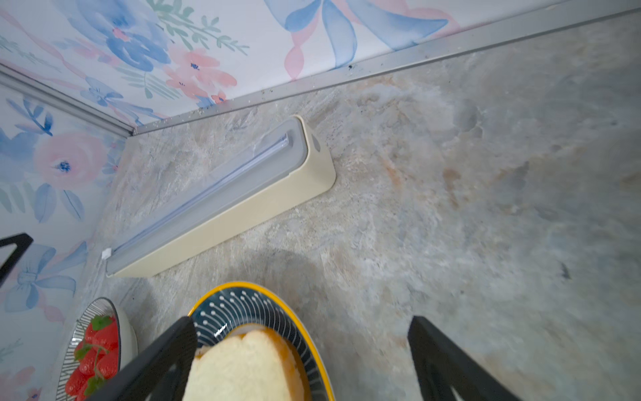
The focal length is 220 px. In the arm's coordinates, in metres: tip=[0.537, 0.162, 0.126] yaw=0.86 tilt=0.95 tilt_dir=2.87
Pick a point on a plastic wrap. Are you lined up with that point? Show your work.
Plastic wrap: pixel (201, 194)
Going straight down, the gripper lands at: (375, 311)
Gap right in the image ≈ -0.156 m
Gap up in the image ≈ 0.103 m
Image right, in the arm's axes = (cos(yaw), sin(yaw)) = (cos(0.86), sin(0.86)) = (0.652, 0.758)
Image up, in the arm's axes = (-sin(yaw), cos(yaw)) = (-0.758, 0.652)
Move = gap right · image right + gap up · image up = -0.156 · (0.652, 0.758) + 0.103 · (-0.758, 0.652) = (-0.180, -0.051) m
Target = tip + move = (0.537, 0.162) + (-0.180, -0.051) = (0.357, 0.111) m
Distance to move = √((-0.180)² + (-0.051)²) = 0.187 m
Lined up (within 0.02 m)? 0.187 ≥ 0.02, so no
